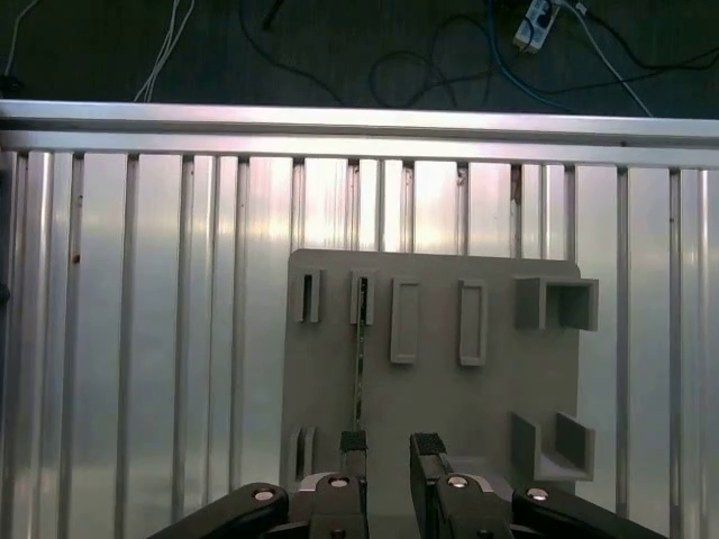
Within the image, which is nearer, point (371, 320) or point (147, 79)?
point (371, 320)

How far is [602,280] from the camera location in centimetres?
32.2

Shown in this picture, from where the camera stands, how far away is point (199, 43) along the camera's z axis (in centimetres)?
115.4

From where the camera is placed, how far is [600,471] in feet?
1.038

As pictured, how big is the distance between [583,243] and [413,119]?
0.502 feet

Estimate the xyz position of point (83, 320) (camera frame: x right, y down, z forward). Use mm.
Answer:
(-194, 32, 313)

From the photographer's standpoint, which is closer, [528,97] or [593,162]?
[593,162]

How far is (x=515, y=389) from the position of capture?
12.23 inches

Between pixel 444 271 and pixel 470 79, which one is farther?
pixel 470 79

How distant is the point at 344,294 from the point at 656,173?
0.248m

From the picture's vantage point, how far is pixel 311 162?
32.2 centimetres

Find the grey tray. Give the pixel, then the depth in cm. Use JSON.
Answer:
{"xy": [494, 393], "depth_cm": 31.0}

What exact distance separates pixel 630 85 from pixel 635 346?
1165 millimetres

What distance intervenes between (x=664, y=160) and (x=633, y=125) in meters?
0.035

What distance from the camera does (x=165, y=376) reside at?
31.3cm

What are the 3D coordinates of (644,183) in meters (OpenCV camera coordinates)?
(0.212, -0.068, 0.326)

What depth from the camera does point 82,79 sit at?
115.6cm

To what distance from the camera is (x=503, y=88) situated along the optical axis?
117.1cm
